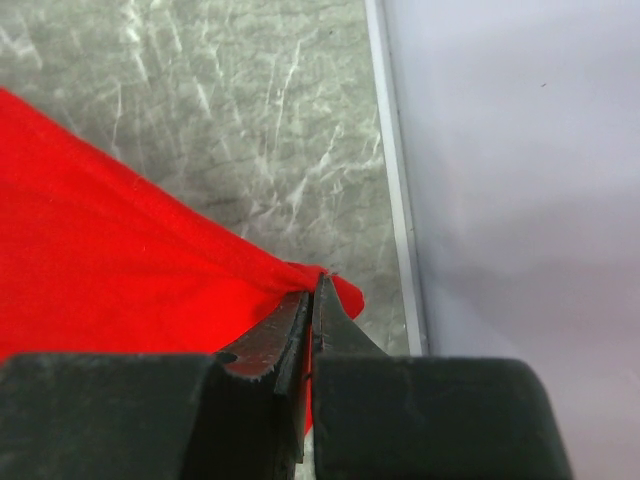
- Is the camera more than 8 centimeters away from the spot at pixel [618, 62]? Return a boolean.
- True
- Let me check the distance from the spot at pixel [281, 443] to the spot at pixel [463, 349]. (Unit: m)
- ~0.219 meters
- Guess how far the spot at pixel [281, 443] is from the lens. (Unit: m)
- ~0.063 meters
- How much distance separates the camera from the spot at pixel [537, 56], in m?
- ~0.170 meters
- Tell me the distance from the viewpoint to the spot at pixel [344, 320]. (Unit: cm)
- ~10.1 centimeters
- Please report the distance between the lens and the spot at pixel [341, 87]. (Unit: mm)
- ~258 millimeters
